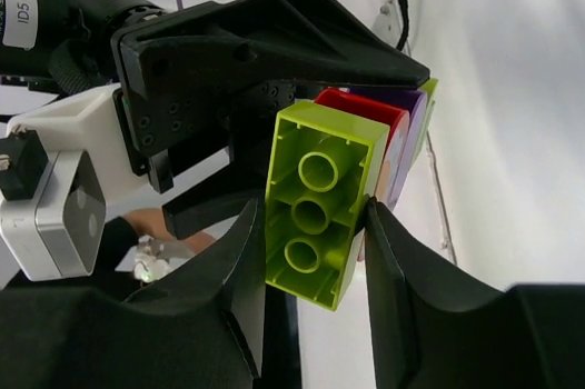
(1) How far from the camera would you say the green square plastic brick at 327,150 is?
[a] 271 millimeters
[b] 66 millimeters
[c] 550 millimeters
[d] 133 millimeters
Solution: d
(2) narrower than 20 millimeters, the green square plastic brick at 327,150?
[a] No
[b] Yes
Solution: a
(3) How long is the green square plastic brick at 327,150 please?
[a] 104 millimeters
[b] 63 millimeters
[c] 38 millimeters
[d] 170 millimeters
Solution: b
